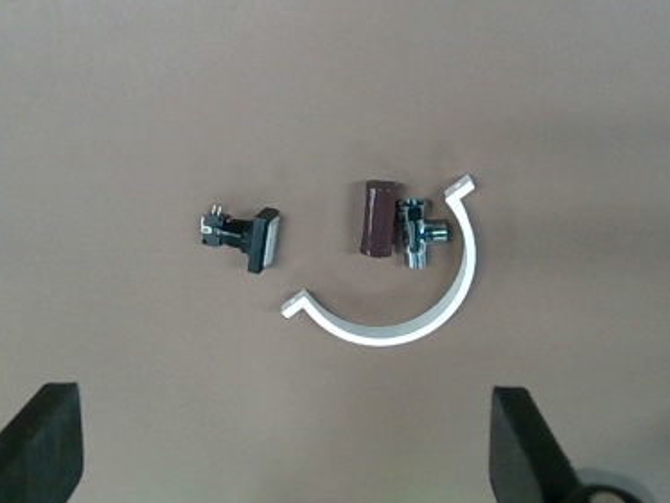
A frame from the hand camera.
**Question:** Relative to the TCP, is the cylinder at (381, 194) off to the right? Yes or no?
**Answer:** Yes

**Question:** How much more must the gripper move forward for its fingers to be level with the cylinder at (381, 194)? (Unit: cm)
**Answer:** ~40.9 centimeters

